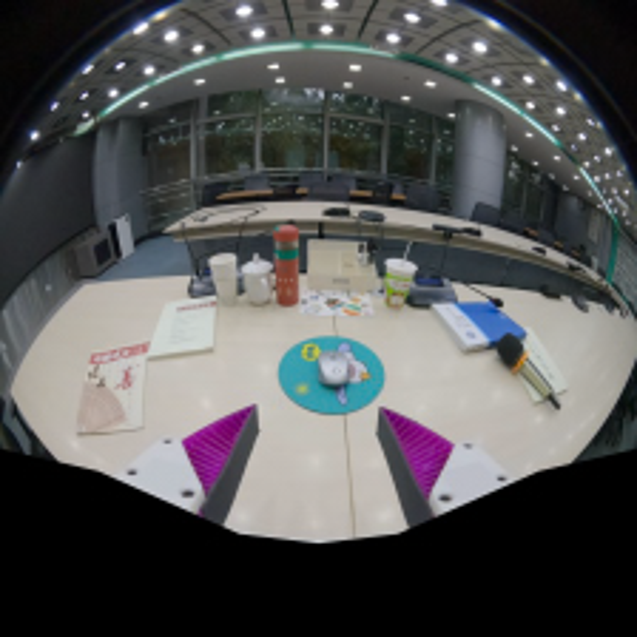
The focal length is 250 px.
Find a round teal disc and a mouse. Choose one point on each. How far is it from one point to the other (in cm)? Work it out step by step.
Round teal disc: at (300, 368), depth ≈ 51.4 cm
Mouse: at (334, 365), depth ≈ 47.9 cm
Difference across the image ≈ 7.0 cm
Depth difference = 51.4 - 47.9 = 3.5 cm
Total distance = √(difference across the image² + depth difference²) = √(7.0² + 3.5²) = 7.8 cm
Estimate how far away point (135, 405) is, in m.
0.382
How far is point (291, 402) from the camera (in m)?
0.443
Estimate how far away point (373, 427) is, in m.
0.400
